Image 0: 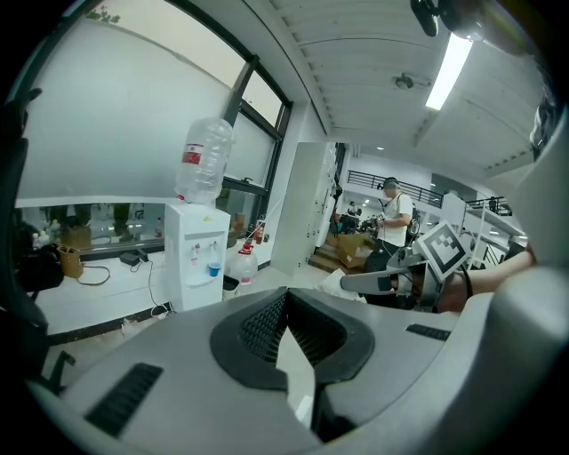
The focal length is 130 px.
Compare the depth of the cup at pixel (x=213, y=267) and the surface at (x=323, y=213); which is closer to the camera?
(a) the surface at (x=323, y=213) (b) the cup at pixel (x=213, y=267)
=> (b) the cup at pixel (x=213, y=267)
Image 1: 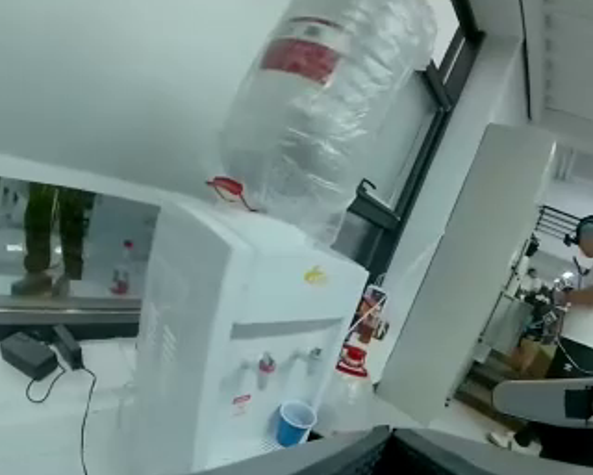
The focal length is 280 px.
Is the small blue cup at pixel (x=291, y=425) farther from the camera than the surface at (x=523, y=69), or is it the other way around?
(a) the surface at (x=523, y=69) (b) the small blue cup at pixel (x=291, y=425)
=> (a) the surface at (x=523, y=69)
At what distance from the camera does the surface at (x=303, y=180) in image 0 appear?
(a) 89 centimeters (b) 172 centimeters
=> (b) 172 centimeters
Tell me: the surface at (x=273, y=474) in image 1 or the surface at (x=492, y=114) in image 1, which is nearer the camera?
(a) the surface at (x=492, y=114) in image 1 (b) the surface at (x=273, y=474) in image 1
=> (b) the surface at (x=273, y=474) in image 1
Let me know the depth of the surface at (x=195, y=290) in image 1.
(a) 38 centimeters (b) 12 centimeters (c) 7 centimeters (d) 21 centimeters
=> (a) 38 centimeters
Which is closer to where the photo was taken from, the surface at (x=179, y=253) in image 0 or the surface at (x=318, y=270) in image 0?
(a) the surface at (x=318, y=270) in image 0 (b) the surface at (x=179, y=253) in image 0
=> (b) the surface at (x=179, y=253) in image 0
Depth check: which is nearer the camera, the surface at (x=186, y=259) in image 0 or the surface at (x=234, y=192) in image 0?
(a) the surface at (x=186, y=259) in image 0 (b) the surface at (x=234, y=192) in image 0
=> (a) the surface at (x=186, y=259) in image 0
